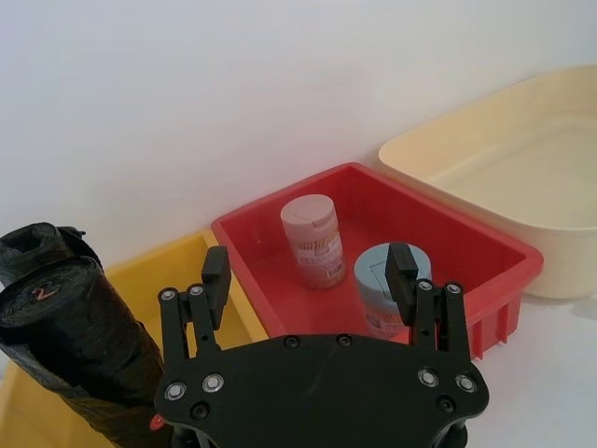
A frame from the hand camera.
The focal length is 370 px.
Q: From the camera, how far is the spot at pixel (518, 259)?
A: The spot at pixel (518, 259) sits about 0.257 m away.
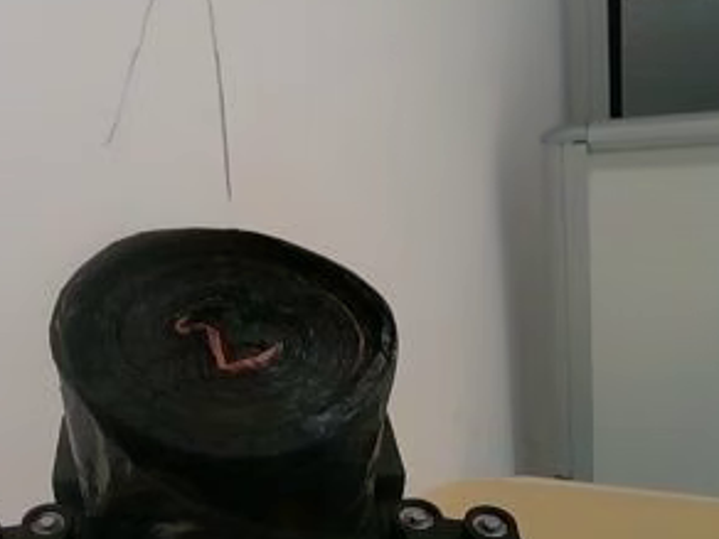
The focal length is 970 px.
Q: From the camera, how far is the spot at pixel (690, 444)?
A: The spot at pixel (690, 444) sits about 1.118 m away.
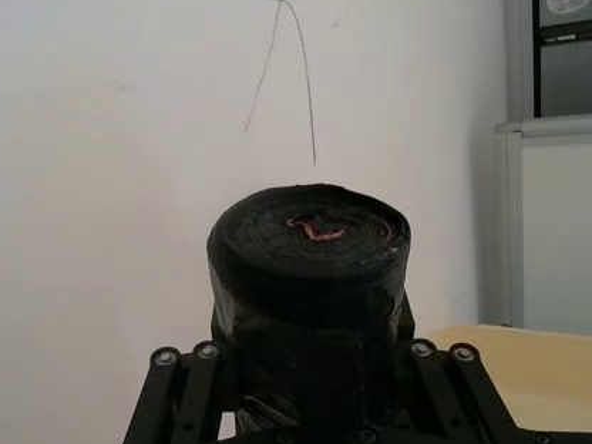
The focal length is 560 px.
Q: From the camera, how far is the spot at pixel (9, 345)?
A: The spot at pixel (9, 345) sits about 0.212 m away.
